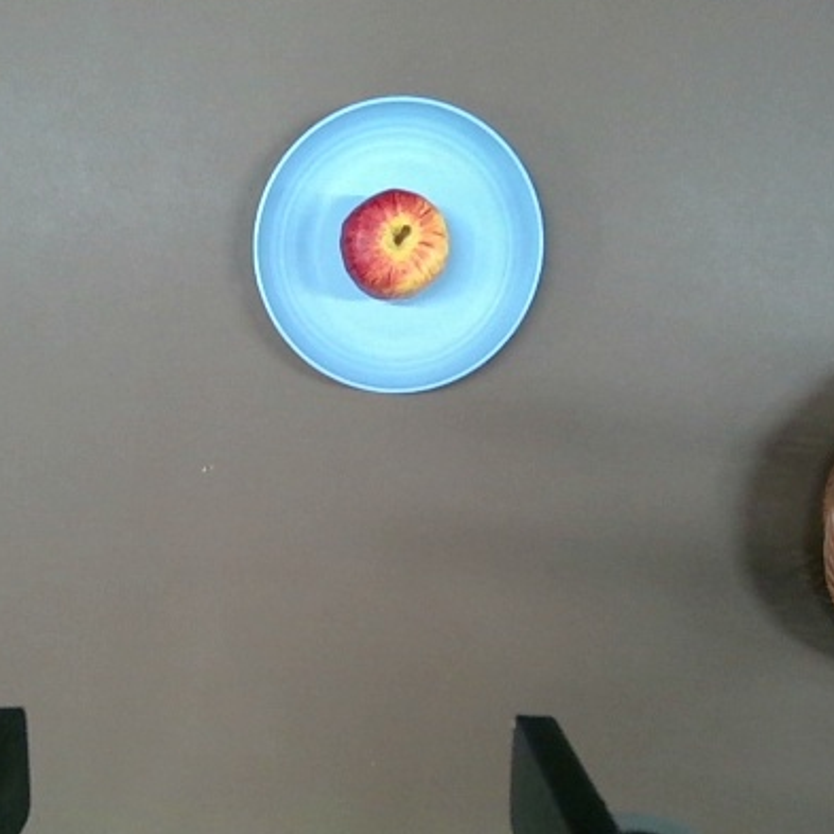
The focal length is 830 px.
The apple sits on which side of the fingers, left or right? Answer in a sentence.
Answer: Pretty sure it's right.
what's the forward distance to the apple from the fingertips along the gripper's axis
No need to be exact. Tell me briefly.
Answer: Still 37 centimeters.
